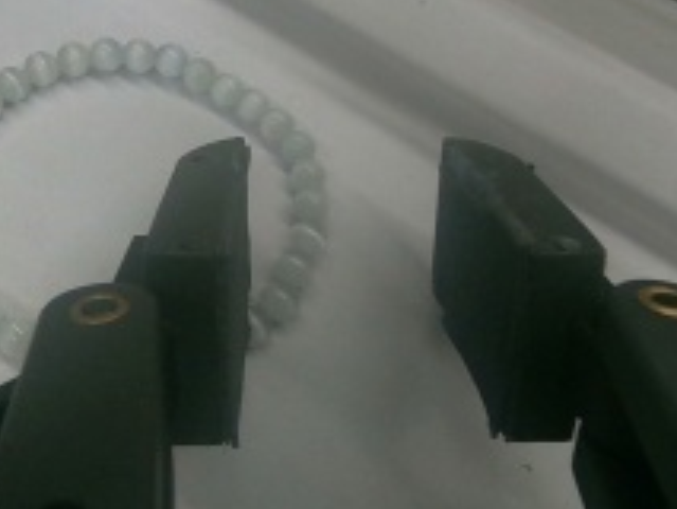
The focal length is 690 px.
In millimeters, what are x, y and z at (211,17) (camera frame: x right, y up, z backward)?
(-25, 46, -129)

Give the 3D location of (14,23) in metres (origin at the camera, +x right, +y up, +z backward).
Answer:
(-0.060, 0.043, -0.122)

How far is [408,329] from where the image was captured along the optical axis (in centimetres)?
10.9

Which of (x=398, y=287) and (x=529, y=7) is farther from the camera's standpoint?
(x=529, y=7)

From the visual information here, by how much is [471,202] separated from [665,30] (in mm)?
90

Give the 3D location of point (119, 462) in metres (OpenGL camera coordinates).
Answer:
(-0.017, -0.016, -0.052)

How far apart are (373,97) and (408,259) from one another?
0.033 meters

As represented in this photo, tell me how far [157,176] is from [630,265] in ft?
0.265

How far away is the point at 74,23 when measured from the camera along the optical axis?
12.4cm

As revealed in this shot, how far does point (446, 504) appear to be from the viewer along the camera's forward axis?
9.9 centimetres

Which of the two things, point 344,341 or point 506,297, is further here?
point 344,341

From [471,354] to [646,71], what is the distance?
85 millimetres

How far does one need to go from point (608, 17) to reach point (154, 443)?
0.433ft

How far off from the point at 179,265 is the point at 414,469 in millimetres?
49

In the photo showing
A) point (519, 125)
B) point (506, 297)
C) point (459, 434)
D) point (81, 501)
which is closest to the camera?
point (81, 501)

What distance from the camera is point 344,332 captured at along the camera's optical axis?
0.107 m

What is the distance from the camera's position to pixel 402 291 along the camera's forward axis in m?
0.111

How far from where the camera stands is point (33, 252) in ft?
0.342

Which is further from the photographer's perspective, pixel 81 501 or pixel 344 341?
pixel 344 341

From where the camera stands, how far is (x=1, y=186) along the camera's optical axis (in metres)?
0.108

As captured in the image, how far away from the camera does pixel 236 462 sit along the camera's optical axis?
9.7 cm

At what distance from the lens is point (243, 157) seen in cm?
9.3

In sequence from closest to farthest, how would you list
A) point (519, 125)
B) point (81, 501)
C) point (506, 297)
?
point (81, 501)
point (506, 297)
point (519, 125)
